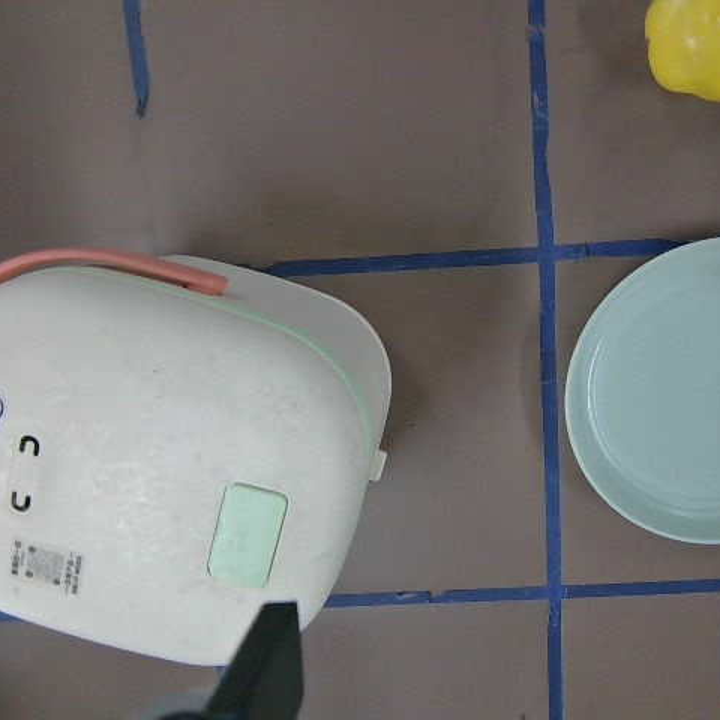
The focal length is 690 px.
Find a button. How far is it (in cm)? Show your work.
Pixel: (251, 510)
Edge pixels: (217, 528), (276, 542)
Size in pixels = √((276 − 217)² + (542 − 528)²) = 61 px
Actual size ≈ 2.5 cm
Distance from the camera = focal length × actual size ÷ size in pixels = 690 × 2.5 ÷ 61 = 28.3 cm
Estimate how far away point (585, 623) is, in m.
0.497
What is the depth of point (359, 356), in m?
0.356
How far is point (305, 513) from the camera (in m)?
0.290
